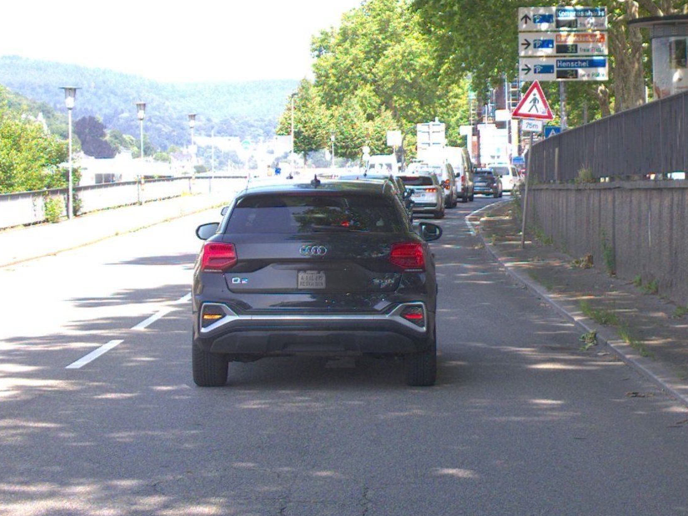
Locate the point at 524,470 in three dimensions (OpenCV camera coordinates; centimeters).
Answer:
(95, 111, 1133)

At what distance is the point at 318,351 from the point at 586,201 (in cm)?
2314

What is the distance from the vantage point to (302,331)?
14.8 metres

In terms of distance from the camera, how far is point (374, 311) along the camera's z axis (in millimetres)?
14895

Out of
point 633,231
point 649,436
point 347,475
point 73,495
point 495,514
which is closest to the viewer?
point 495,514

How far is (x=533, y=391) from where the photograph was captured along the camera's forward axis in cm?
1528

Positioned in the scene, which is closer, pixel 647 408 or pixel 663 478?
pixel 663 478

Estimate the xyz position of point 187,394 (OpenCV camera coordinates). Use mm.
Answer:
(-1107, 959, 15232)

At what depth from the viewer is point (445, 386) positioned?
15.3 m

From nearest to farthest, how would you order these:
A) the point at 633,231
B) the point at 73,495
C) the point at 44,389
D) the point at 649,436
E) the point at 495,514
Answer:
the point at 495,514, the point at 73,495, the point at 649,436, the point at 44,389, the point at 633,231

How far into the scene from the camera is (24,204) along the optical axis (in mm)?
58287

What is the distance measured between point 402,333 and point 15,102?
5186cm

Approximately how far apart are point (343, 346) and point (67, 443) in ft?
9.91

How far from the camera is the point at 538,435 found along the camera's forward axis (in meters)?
12.7

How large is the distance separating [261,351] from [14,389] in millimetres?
1947

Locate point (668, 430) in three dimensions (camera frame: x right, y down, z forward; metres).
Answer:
(1.96, 1.03, 12.94)

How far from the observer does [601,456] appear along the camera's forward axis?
458 inches

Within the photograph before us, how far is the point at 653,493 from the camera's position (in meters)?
10.4

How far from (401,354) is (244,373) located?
4.57 feet

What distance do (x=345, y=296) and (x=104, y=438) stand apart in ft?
9.20

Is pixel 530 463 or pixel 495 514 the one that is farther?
pixel 530 463

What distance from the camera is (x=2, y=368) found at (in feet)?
57.3

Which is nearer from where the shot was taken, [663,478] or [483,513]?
[483,513]
